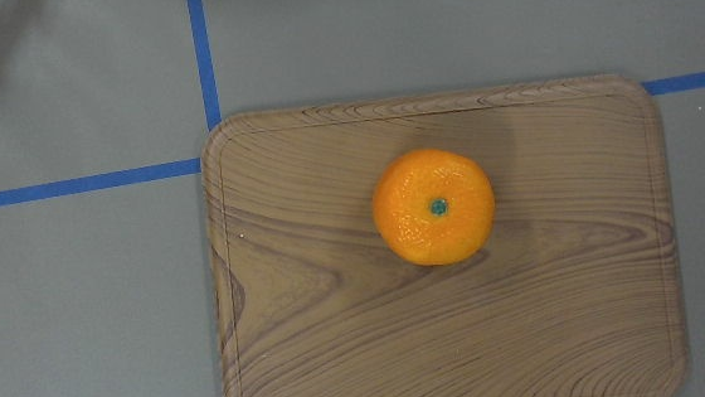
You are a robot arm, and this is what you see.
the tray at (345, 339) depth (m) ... 0.371
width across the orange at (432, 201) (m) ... 0.068
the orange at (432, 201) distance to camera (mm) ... 329
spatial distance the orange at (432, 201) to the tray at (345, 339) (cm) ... 11.0
